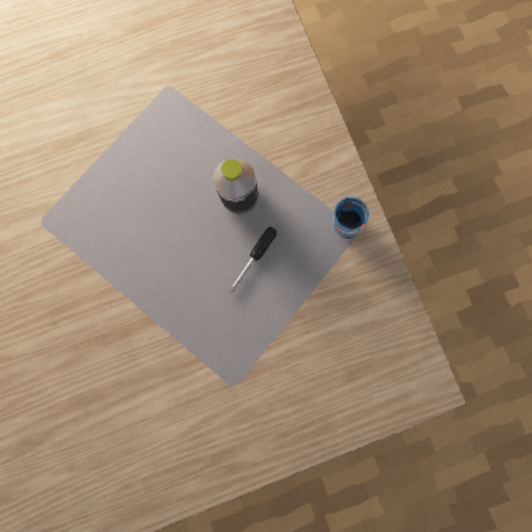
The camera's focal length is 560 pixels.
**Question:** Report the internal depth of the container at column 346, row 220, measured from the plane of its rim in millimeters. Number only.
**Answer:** 63

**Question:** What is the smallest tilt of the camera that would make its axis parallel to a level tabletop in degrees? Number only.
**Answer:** 80

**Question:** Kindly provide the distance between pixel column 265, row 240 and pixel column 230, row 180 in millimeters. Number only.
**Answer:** 131

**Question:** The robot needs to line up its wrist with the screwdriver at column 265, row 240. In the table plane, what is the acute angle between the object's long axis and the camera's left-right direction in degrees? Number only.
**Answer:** 56

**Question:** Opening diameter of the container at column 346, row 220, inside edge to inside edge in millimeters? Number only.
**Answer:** 50

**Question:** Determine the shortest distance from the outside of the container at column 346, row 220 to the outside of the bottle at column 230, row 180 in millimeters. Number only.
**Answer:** 129

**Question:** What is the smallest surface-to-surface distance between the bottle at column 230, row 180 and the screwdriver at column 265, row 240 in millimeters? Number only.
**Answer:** 43

